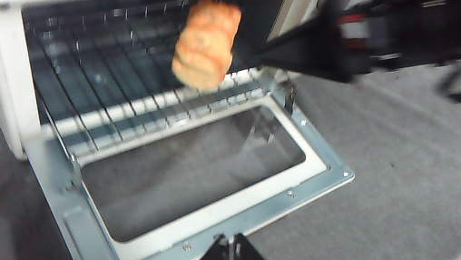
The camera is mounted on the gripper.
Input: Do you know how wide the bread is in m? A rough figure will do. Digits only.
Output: 0.05
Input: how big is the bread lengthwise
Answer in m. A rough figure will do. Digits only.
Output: 0.09
